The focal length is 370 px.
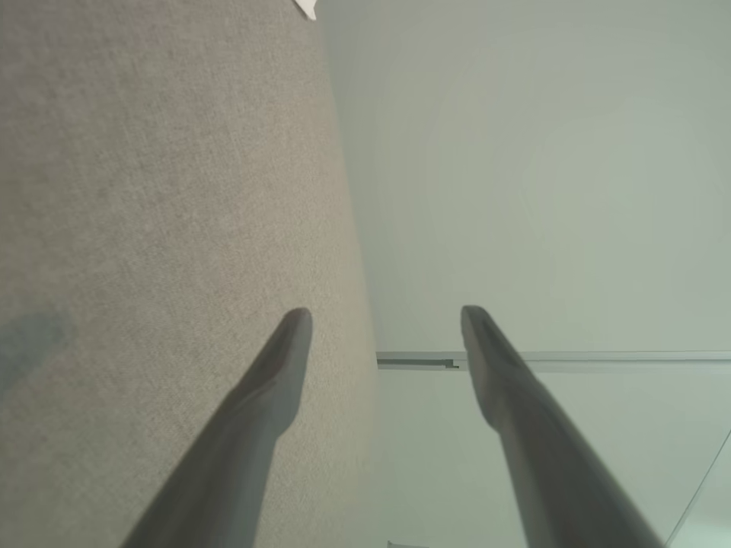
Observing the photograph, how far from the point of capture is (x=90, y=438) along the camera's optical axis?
13.0 cm

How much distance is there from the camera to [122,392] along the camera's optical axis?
0.463 ft

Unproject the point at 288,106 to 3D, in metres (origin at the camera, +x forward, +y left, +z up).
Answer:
(0.269, 0.053, 0.118)

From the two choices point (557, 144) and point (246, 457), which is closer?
point (246, 457)

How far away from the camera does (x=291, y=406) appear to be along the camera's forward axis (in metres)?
0.085

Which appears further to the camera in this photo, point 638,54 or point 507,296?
point 507,296

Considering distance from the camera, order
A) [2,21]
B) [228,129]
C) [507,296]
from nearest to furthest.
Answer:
[2,21], [228,129], [507,296]

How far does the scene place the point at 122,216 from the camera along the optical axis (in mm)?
141

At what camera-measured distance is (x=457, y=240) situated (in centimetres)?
80.1

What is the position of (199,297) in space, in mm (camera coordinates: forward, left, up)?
(176, 76, -11)

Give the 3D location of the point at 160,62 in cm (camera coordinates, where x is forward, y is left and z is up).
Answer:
(15.6, 8.3, 8.6)

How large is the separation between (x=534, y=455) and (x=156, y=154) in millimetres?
166

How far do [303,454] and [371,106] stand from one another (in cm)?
63.1

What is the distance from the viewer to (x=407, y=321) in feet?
3.076

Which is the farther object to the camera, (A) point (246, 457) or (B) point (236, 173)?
(B) point (236, 173)

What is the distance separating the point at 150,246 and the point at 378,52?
2.127 ft

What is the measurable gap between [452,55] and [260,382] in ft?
2.337

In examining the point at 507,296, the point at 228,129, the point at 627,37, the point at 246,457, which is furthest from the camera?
the point at 507,296

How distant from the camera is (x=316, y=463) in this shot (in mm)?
289

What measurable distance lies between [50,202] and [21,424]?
0.067m

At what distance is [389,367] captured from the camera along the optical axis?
1.018 m

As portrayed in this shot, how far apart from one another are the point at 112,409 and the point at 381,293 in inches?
30.79

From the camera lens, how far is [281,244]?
0.248 meters
